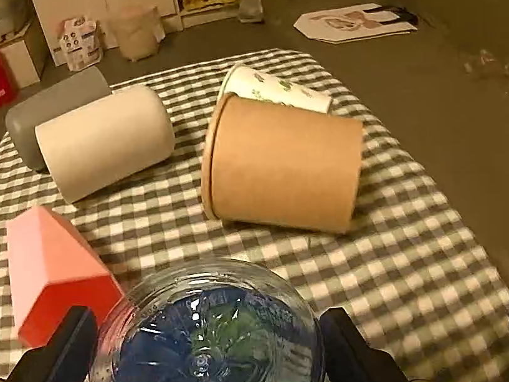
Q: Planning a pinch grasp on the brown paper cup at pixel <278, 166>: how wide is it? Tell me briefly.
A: roughly 8.6 cm
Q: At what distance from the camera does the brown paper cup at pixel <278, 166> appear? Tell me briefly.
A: Roughly 20.6 cm.
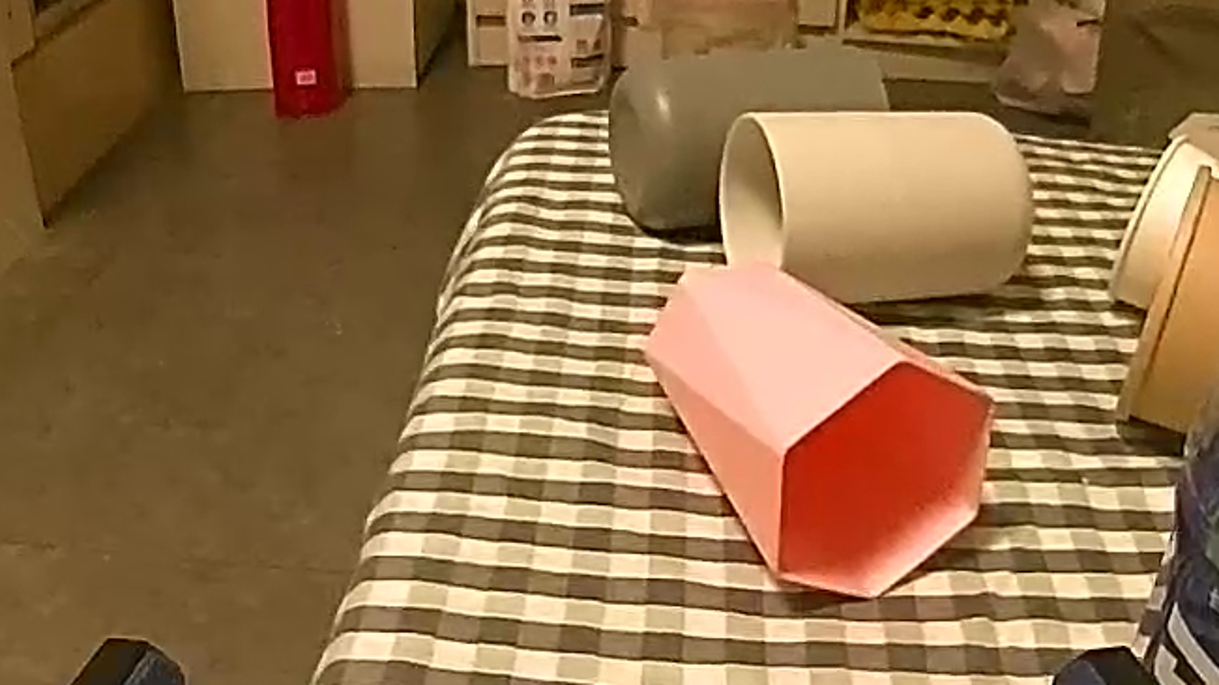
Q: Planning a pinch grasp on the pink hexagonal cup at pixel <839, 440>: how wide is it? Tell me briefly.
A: roughly 5.8 cm
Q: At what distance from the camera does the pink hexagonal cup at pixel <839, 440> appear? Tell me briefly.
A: Roughly 26.0 cm.
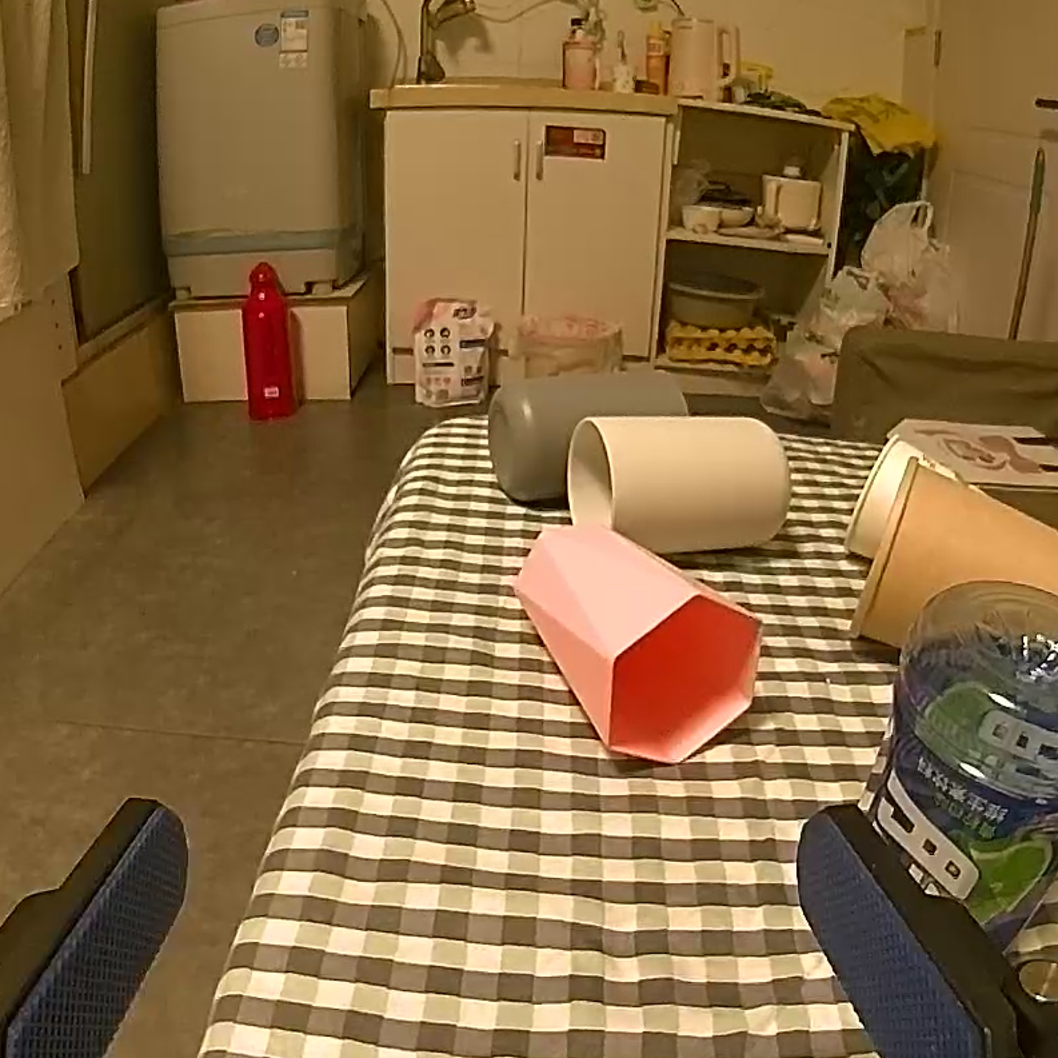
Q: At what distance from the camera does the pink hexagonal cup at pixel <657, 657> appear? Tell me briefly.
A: Roughly 26.1 cm.
